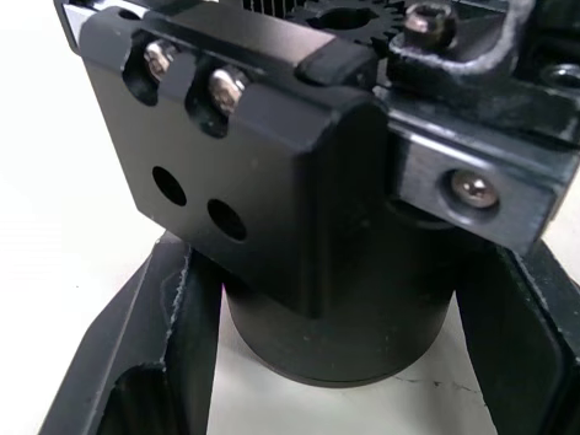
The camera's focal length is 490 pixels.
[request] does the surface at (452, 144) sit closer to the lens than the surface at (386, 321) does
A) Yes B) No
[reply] A
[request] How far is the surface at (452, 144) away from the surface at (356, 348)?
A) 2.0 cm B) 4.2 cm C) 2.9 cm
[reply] B
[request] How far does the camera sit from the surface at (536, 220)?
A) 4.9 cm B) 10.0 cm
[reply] A
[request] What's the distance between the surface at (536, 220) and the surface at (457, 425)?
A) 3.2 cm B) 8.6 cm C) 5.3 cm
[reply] C
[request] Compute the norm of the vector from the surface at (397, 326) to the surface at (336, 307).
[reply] 1.6 cm
